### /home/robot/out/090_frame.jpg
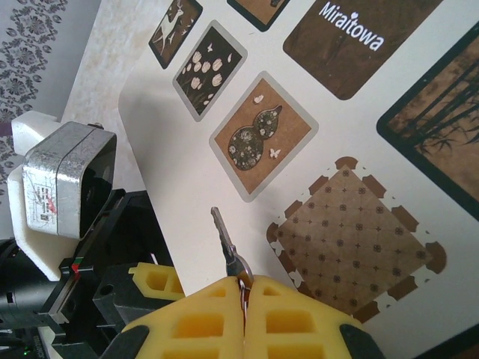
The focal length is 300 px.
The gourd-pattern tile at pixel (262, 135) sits 11 cm from the camera.
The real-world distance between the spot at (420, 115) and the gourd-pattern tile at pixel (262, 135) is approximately 5 cm.
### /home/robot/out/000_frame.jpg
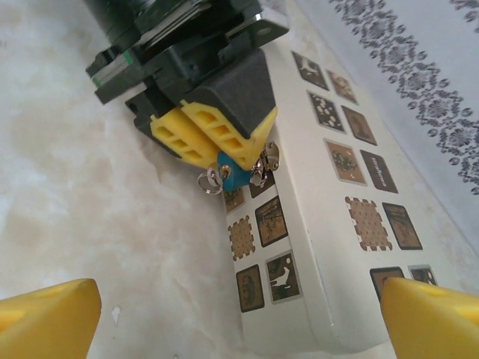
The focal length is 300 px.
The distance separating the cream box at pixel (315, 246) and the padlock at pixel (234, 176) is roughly 6 cm.
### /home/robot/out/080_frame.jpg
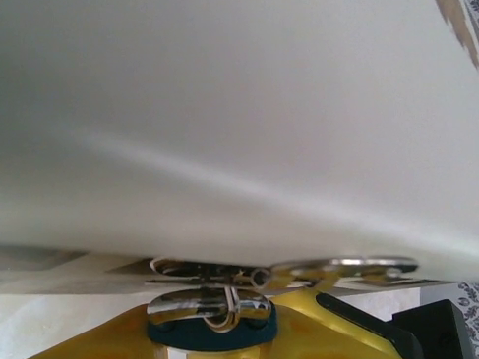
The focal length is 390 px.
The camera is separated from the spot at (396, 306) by 49 cm.
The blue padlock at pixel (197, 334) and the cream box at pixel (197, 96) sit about 5 cm from each other.
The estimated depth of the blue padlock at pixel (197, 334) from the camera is 7 cm.
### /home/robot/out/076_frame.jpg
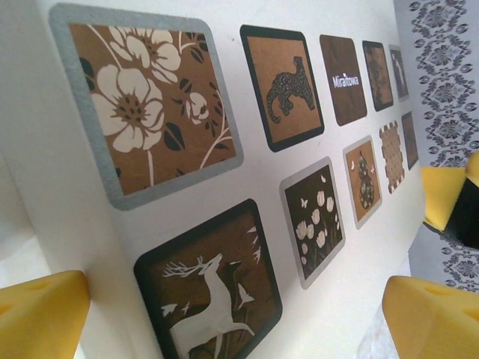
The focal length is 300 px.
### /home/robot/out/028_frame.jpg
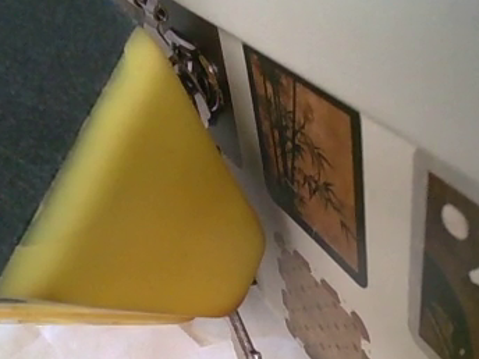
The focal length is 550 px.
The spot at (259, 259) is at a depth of 9 cm.
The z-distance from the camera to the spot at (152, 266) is 7 cm.
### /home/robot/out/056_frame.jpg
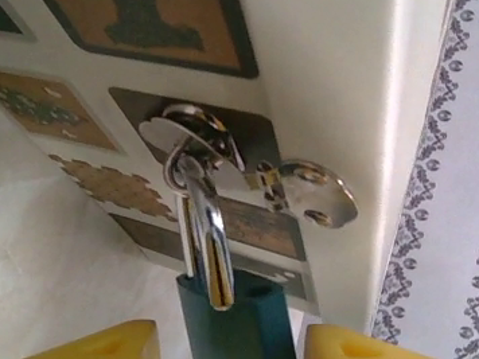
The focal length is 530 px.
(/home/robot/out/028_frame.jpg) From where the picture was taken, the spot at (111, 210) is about 6 cm away.
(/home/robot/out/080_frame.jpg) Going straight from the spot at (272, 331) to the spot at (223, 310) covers 1 cm.
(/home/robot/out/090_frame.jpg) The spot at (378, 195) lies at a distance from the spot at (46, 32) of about 69 cm.
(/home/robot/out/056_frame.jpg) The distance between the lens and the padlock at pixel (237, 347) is 9 cm.
